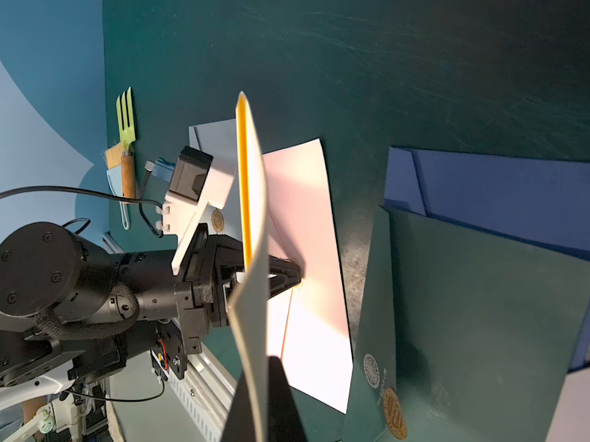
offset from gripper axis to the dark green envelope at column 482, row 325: Right 13.5 cm; down 5.7 cm
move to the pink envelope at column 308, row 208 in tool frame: Right 4.8 cm; down 4.2 cm; forward 18.1 cm
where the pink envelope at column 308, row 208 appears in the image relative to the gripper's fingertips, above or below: Above
